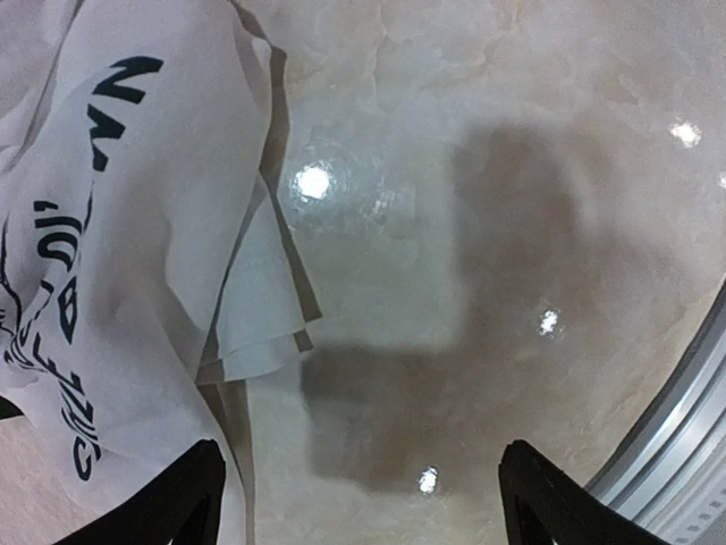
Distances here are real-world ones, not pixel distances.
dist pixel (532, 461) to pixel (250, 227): 11.6 centimetres
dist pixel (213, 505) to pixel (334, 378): 7.1 centimetres
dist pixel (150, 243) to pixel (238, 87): 5.3 centimetres
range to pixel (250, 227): 13.5 centimetres
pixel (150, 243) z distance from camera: 10.3 centimetres
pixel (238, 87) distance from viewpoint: 10.2 centimetres
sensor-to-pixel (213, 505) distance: 8.4 centimetres
